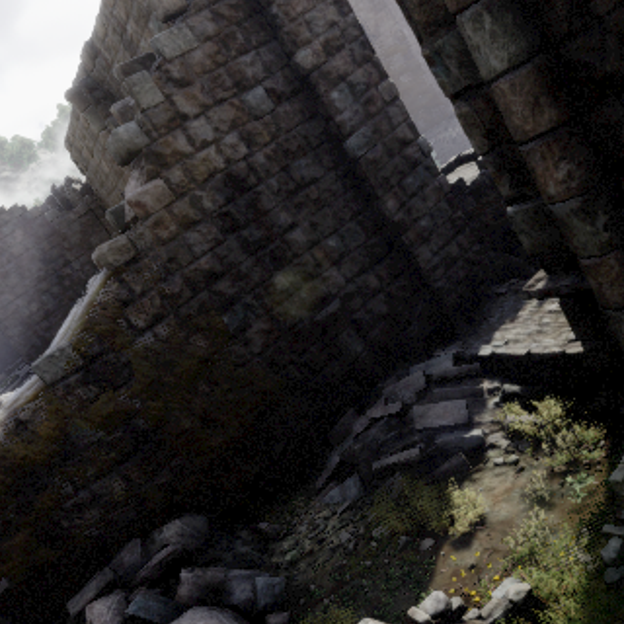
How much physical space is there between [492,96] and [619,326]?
8.62ft

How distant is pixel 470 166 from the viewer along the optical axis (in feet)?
41.5

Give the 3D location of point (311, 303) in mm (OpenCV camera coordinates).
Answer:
(19, -122, 9998)

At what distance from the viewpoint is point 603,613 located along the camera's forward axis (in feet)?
13.9

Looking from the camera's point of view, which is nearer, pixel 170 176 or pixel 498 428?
pixel 498 428

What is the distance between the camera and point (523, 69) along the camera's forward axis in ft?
17.7

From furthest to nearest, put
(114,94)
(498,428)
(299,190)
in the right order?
1. (114,94)
2. (299,190)
3. (498,428)

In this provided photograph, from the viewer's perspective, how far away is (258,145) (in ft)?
31.8

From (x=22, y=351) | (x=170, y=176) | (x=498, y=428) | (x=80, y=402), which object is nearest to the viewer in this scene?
(x=498, y=428)

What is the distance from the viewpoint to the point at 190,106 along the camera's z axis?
30.5 feet

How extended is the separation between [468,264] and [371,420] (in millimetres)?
3634

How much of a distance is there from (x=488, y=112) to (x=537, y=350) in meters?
3.47

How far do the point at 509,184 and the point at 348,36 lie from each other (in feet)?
15.7

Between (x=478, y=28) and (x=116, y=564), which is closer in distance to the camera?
(x=478, y=28)

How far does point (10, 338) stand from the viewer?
26203mm

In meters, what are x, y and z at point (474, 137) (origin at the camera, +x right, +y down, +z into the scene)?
(1.71, -1.80, 6.45)

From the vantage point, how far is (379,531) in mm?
7205

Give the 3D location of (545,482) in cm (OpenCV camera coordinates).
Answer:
(260, 190, 663)

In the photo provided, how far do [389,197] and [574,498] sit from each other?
5.76m

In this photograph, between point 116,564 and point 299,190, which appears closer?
point 116,564

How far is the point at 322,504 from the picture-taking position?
27.9 ft

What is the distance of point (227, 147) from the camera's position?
9.51 meters

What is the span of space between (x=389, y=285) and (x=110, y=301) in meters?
4.44
